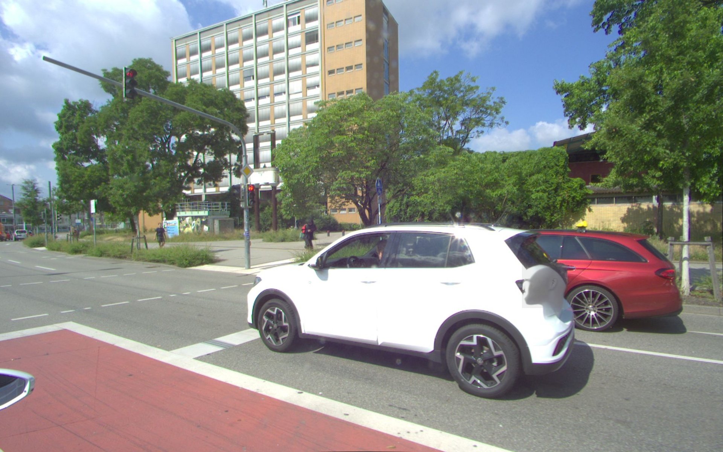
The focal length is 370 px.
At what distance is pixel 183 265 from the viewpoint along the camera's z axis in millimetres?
15606

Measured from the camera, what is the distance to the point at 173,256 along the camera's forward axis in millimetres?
16463

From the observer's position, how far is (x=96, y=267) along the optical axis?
626 inches

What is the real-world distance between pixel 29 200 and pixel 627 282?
170ft

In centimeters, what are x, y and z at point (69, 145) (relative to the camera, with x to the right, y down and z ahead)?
(-3247, -927, 4098)

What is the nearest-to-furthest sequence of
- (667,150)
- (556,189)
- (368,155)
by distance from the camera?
(667,150) < (368,155) < (556,189)

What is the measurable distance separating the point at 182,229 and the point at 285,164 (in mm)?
25055

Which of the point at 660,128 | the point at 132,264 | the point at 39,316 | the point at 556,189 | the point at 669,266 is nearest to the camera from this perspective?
the point at 669,266

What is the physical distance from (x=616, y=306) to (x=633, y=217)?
2273 centimetres

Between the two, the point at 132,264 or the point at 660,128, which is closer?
the point at 660,128

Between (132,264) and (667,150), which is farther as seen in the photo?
(132,264)

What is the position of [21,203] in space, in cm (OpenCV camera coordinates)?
(-3564, -293, 3868)

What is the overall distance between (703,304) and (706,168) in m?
7.50

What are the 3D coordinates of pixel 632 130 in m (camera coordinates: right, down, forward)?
(5.23, -1.89, 7.14)

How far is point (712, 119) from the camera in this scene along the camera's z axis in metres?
6.74

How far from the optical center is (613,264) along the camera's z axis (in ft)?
17.9

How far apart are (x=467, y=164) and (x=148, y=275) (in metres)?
15.7

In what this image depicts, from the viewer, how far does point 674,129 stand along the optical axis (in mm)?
7284

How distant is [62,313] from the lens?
6928mm

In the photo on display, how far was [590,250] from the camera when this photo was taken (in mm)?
5640

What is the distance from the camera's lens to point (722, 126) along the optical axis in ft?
23.4

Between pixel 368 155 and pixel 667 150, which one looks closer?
pixel 667 150

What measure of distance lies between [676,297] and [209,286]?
1000cm
